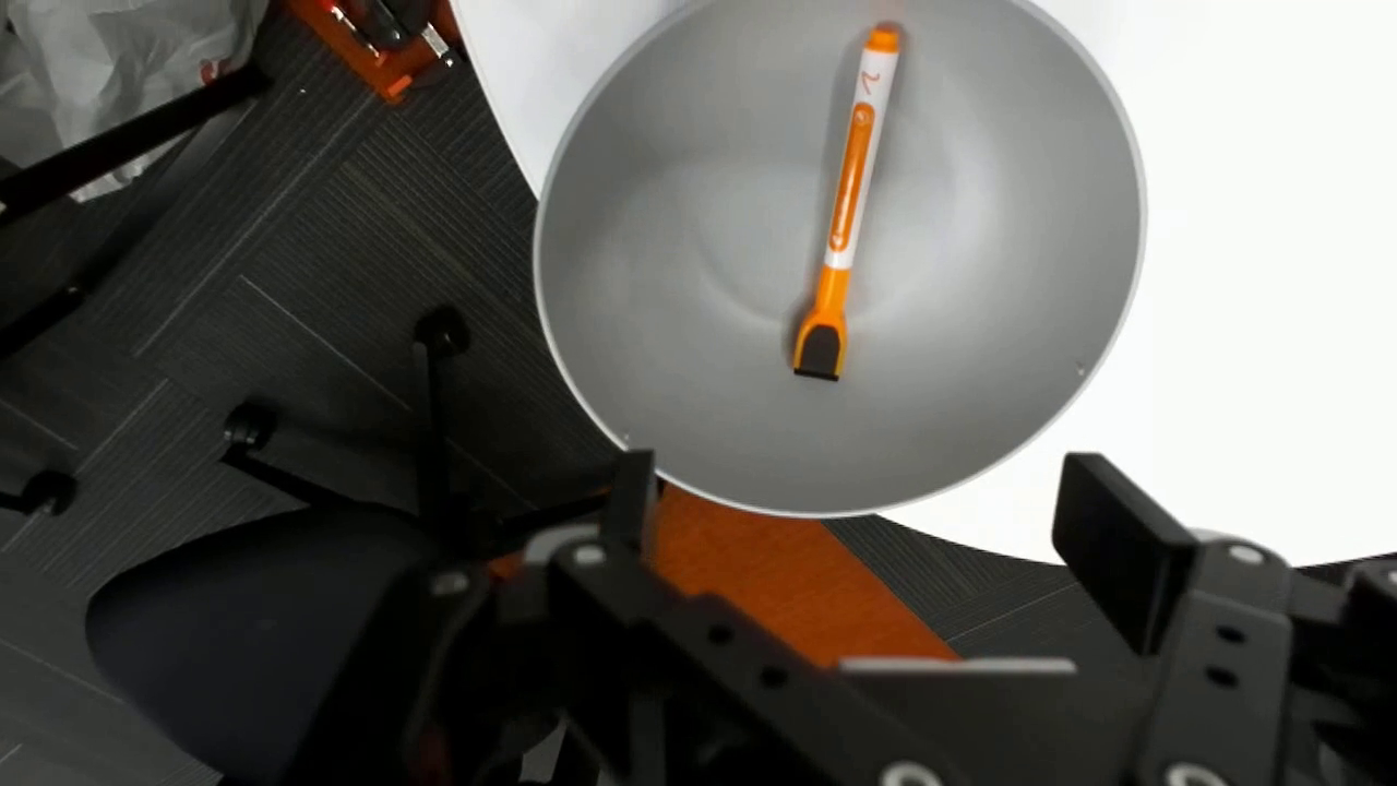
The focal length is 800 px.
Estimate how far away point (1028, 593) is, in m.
1.43
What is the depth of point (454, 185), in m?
1.10
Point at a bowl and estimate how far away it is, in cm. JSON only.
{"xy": [677, 274], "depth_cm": 28.8}
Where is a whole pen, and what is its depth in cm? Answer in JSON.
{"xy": [851, 197], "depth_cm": 26.7}
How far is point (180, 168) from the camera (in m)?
1.09
